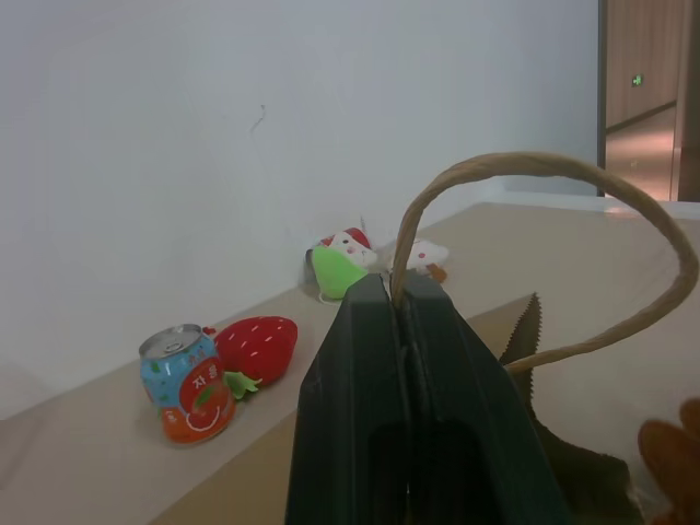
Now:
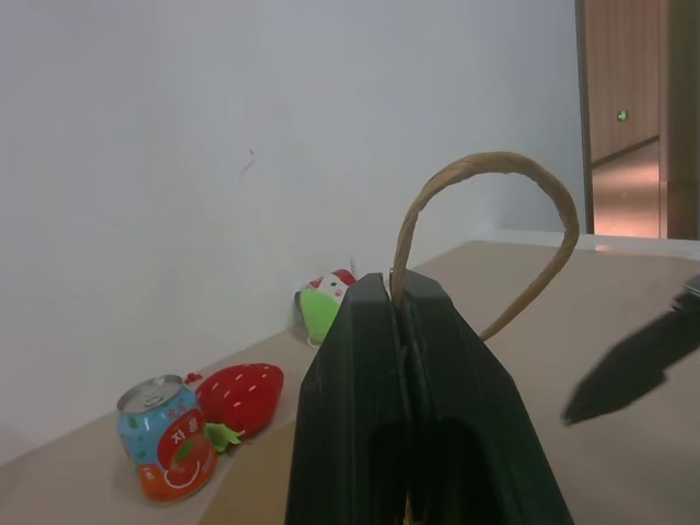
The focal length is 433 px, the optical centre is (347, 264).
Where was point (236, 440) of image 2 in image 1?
[254, 387]
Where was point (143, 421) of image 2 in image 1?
[165, 366]
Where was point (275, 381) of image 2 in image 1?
[289, 333]
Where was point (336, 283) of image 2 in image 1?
[348, 241]
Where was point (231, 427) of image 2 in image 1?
[248, 375]
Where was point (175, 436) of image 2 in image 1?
[196, 382]
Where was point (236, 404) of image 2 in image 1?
[253, 353]
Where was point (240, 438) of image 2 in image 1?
[257, 385]
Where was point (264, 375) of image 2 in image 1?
[279, 327]
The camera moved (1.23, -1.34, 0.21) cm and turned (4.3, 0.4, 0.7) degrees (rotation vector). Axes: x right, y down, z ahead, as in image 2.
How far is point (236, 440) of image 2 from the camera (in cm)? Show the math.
In image 1: (254, 387)
Lens distortion: small
With the camera's turn undone = (254, 387) rotated by (-4.3, -0.4, -0.7) degrees = (250, 424)
Disparity in y = 424 - 440 = -16 px
Pixels from centre = 424 - 264 = 160 px
Depth = (focal length * move down - pixels from centre * move ahead) / disparity = (433 * (-1.34) - 160 * 0.21) / (-16) = (-580.22 - 33.6) / (-16) = -613.82 / (-16) = 38.4 cm
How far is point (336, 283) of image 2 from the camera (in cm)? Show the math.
In image 1: (348, 241)
Lens distortion: small
With the camera's turn undone = (348, 241) rotated by (-4.3, -0.4, -0.7) degrees = (345, 274)
Disparity in x = 345 - 336 = 9 px, too small to triangulate
Depth by eye: about 59.3 cm
